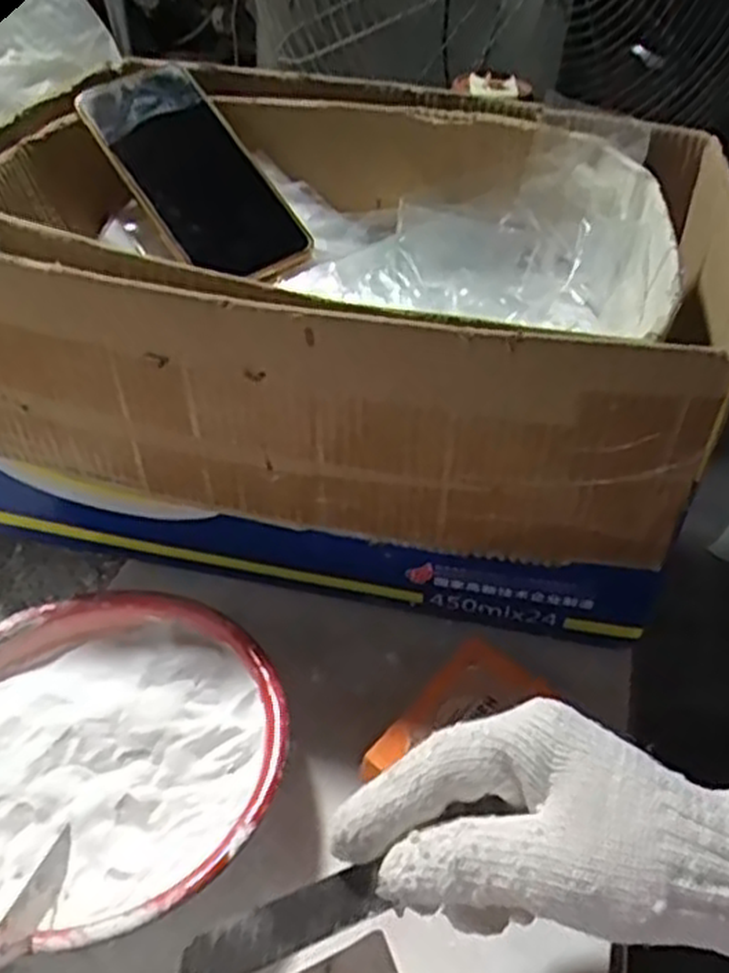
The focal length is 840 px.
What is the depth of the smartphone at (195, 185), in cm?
53.1
